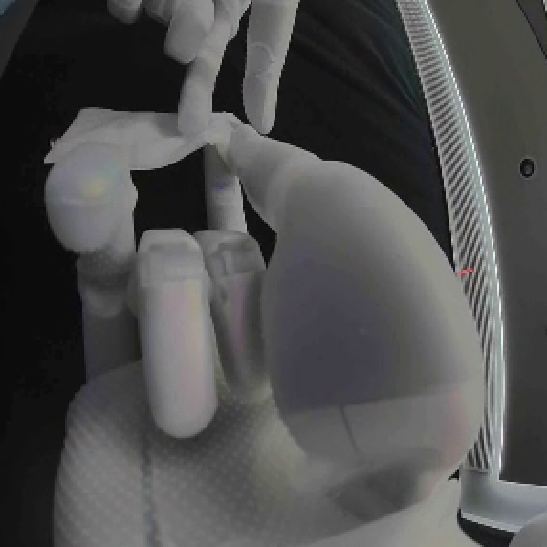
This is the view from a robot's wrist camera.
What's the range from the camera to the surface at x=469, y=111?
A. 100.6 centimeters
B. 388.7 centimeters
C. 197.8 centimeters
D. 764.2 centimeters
A
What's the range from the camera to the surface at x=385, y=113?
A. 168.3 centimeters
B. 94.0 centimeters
B
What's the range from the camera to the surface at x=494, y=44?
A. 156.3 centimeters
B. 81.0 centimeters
B
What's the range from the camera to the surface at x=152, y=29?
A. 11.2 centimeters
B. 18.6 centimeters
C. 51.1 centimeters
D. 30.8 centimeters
C
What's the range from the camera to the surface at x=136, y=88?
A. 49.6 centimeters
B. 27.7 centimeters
A
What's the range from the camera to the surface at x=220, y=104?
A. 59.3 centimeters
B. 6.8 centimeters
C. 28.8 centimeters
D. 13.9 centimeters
A
